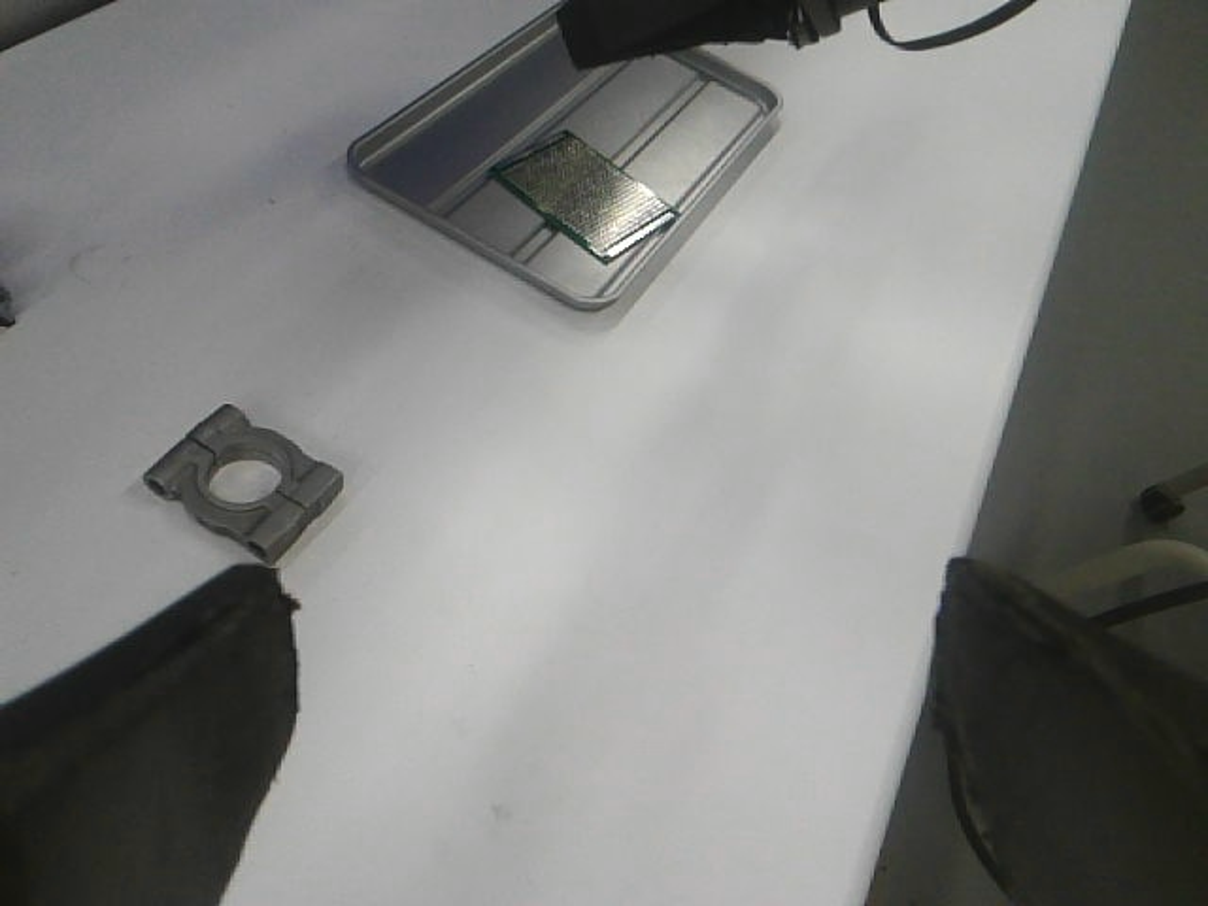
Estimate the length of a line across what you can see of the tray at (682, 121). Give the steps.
True span ≈ 15.0 cm
Opposite edges: (456, 73), (703, 216)
Apparent span = √((703 − 456)² + (216 − 73)²) = 285 px
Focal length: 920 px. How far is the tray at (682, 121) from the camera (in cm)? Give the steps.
Distance from the camera = focal length × true span ÷ apparent span = 920 × 15.0 ÷ 285 = 48.4 cm
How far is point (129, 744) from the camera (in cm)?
7.3
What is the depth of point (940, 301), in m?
0.48
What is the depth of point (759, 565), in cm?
35.7
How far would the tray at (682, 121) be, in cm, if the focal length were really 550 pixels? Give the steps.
Distance from the camera = focal length × true span ÷ apparent span = 550 × 15.0 ÷ 285 = 28.9 cm
